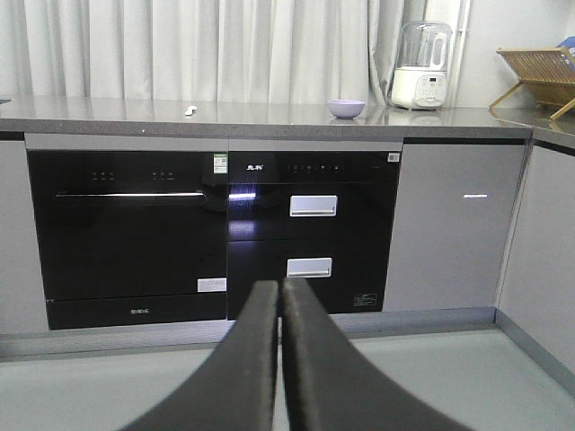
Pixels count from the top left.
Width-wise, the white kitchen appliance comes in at 0.2 meters.
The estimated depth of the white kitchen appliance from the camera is 1.9 meters.
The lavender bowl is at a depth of 1.5 meters.
